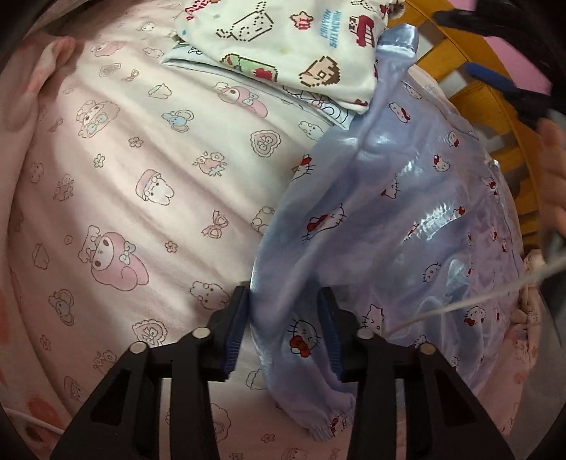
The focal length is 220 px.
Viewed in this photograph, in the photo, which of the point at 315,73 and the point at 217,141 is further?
the point at 217,141

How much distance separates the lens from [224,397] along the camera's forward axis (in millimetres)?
97

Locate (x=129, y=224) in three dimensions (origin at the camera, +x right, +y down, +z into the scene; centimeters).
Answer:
(-8.1, -0.6, 9.5)

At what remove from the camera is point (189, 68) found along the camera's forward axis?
0.370 feet

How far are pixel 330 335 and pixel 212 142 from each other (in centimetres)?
12.1

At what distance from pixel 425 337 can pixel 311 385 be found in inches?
5.01

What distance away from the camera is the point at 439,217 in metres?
0.172

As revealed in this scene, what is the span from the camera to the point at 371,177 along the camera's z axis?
15.4 centimetres

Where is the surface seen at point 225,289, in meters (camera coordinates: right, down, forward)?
(-0.031, 0.029, 0.110)

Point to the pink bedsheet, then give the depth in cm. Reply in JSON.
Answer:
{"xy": [149, 149], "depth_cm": 10.3}

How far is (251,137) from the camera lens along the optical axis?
12.6cm

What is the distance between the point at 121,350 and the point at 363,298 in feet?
0.518

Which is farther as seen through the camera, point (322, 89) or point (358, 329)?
point (322, 89)

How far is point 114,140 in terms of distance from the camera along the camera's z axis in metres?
0.094

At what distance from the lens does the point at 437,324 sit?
0.163 metres

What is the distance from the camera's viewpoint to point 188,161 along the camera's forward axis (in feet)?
0.366

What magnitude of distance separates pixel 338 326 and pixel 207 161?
110 millimetres

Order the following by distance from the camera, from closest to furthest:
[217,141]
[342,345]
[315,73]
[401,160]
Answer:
1. [342,345]
2. [315,73]
3. [217,141]
4. [401,160]
